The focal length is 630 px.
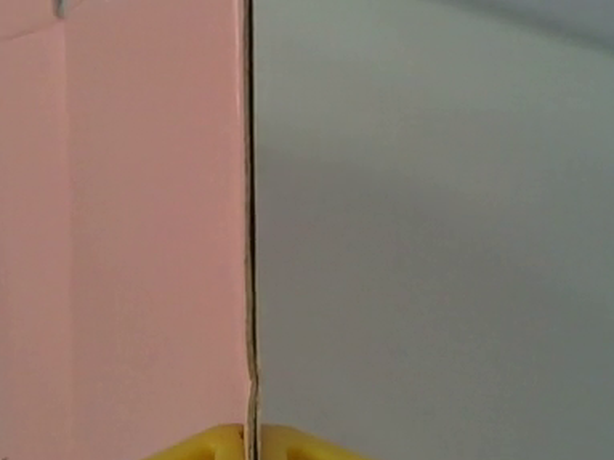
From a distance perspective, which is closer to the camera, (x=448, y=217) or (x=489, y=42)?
(x=448, y=217)

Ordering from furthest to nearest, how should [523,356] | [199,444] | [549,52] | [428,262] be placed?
[549,52]
[428,262]
[523,356]
[199,444]

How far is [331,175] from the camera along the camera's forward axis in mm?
471

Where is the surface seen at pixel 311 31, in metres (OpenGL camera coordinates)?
(0.004, 0.191, -0.601)

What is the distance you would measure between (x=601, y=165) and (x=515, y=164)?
0.055 metres

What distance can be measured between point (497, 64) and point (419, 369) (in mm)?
286

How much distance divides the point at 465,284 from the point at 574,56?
244 mm

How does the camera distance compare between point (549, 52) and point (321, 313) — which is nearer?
point (321, 313)

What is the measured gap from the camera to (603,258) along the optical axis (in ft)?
1.290

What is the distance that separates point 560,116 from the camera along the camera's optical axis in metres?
0.478

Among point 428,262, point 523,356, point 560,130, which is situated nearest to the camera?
point 523,356

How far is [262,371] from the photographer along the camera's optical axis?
38.4cm

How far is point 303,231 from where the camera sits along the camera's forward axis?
43.9 centimetres

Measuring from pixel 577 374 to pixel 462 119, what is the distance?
0.708 ft

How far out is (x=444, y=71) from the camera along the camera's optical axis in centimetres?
53.1

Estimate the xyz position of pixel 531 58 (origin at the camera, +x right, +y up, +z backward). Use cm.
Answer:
(18.2, 14.0, -52.5)

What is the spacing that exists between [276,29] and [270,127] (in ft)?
0.485

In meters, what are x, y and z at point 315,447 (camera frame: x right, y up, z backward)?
(0.001, -0.029, -0.083)

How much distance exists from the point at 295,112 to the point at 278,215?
114 millimetres

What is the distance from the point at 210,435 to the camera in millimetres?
85

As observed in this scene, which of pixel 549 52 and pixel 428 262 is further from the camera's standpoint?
pixel 549 52

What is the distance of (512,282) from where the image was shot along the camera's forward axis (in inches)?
15.37

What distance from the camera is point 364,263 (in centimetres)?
41.4
